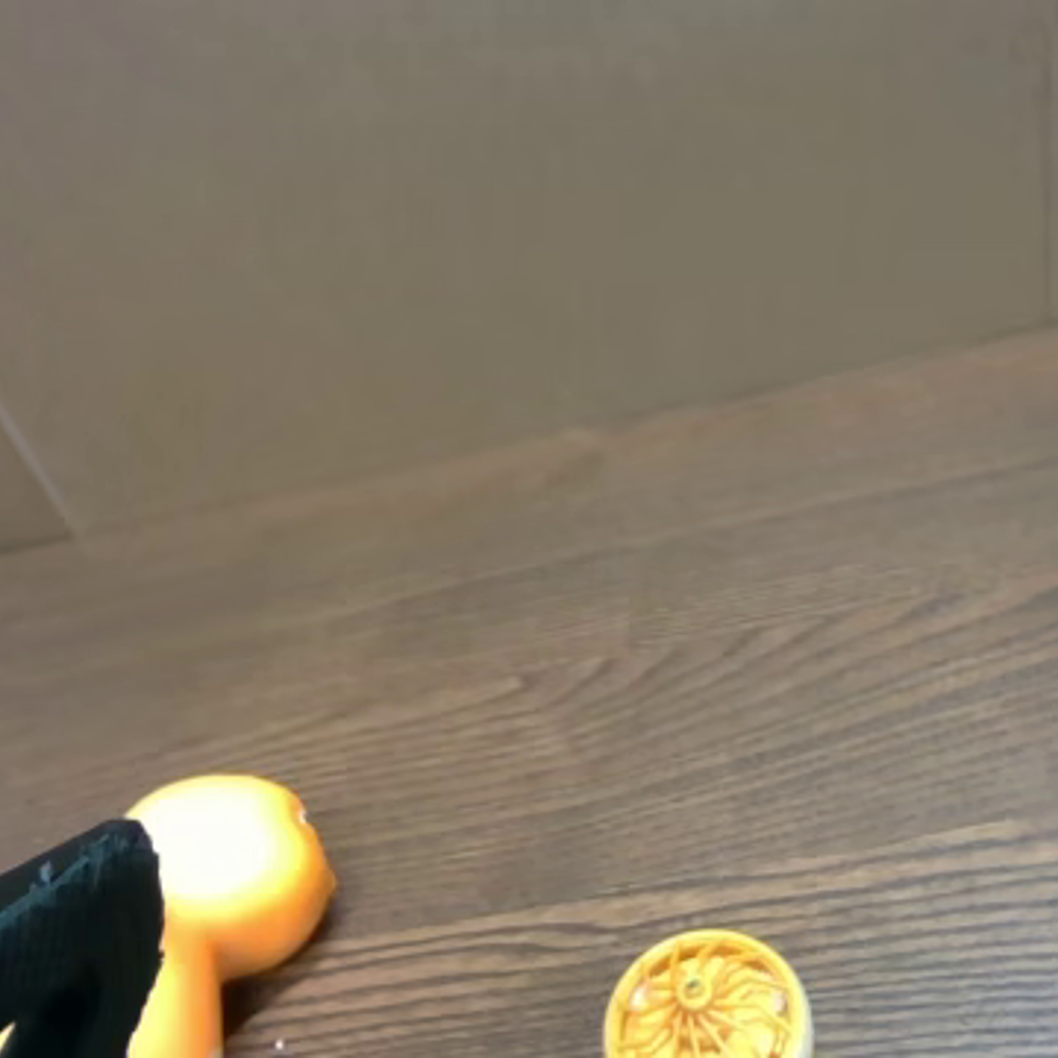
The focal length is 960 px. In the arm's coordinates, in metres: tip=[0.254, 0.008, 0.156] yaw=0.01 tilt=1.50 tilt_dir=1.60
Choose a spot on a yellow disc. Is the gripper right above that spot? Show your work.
Yellow disc: at (709, 994)
Where the gripper would land: below the image
Error right in the image ≈ -0.012 m
Error up in the image ≈ 0.081 m
Image right, in the arm's axes = (cos(yaw), sin(yaw)) = (cos(0.01), sin(0.01)) = (1.000, 0.010)
Image up, in the arm's axes = (-sin(yaw), cos(yaw)) = (-0.010, 1.000)
Move = error right · image right + error up · image up = -0.012 · (1.000, 0.010) + 0.081 · (-0.010, 1.000) = (-0.013, 0.081) m
New position = tip + move = (0.254, 0.008) + (-0.013, 0.081) = (0.241, 0.089) m
Length of the move = √((-0.013)² + 0.081²) = 0.082 m
Lined up (within 0.02 m)? 0.082 ≥ 0.02, so no
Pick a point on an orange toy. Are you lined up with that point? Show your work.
Orange toy: at (248, 880)
Where the gripper would land: below the image
Error right in the image ≈ -0.144 m
Error up in the image ≈ 0.124 m
Image right, in the arm's axes = (cos(yaw), sin(yaw)) = (cos(0.01), sin(0.01)) = (1.000, 0.010)
Image up, in the arm's axes = (-sin(yaw), cos(yaw)) = (-0.010, 1.000)
Move = error right · image right + error up · image up = -0.144 · (1.000, 0.010) + 0.124 · (-0.010, 1.000) = (-0.145, 0.123) m
New position = tip + move = (0.254, 0.008) + (-0.145, 0.123) = (0.109, 0.131) m
Length of the move = √((-0.145)² + 0.123²) = 0.190 m
Lined up (within 0.02 m)? 0.190 ≥ 0.02, so no
